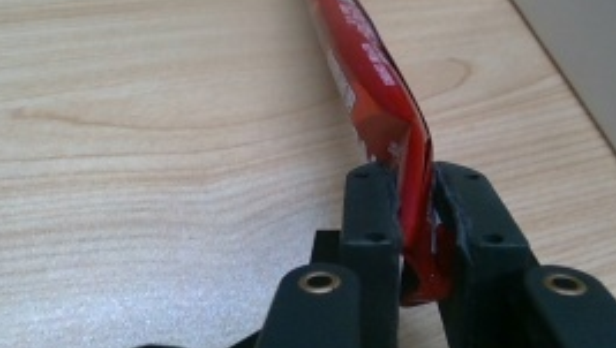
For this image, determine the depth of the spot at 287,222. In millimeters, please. 132 mm or so.
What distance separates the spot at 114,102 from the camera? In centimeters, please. I'd estimate 15.0 cm.
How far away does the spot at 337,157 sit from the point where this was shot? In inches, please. I'd estimate 5.7 in.
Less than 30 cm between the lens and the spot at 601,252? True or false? True
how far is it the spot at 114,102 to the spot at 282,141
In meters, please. That's roughly 0.050 m.
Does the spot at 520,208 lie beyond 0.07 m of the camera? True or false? True
